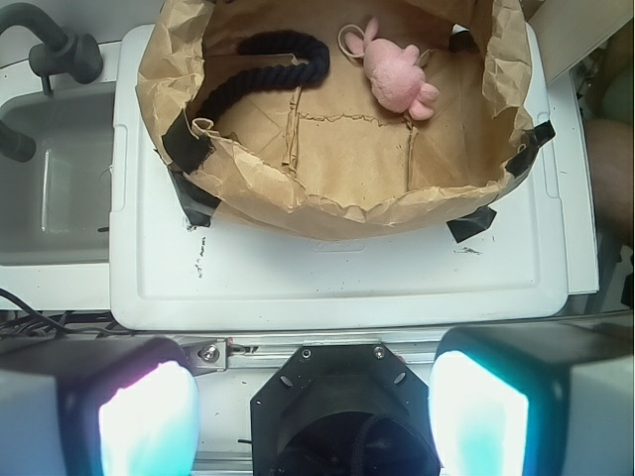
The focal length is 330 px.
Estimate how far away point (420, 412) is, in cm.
25.2
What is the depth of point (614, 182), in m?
0.336
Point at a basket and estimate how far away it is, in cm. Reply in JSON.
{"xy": [299, 198], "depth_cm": 16.1}
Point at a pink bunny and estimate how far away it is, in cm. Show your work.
Pixel: (399, 78)
Edge pixels: (370, 85), (419, 58)
Size in pixels = √((419 - 370)² + (85 - 58)²) = 56 px
Real size ≈ 4.5 cm
Distance from the camera = focal length · real size / size in pixels = 330 · 4.5 / 56 = 26.5 cm
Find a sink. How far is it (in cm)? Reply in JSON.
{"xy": [50, 189], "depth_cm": 33.5}
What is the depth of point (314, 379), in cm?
26.4
